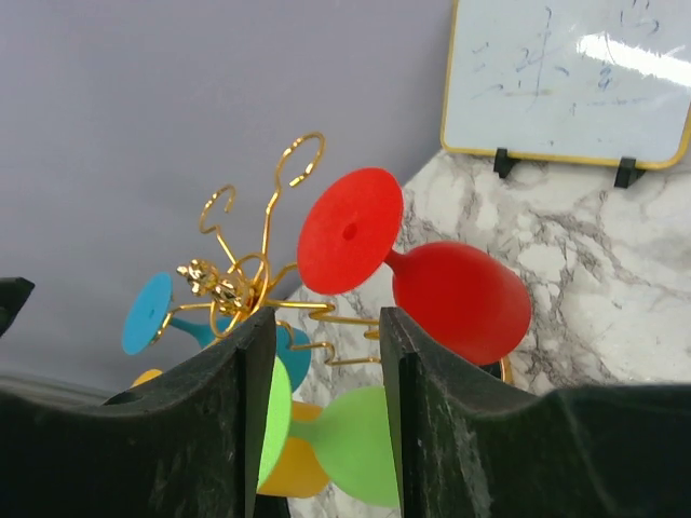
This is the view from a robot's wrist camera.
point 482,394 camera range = 73 mm.
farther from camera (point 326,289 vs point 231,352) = Point 326,289.
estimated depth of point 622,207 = 441 mm.
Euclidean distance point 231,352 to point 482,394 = 57 mm.
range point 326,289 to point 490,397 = 155 mm.
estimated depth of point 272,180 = 649 mm.
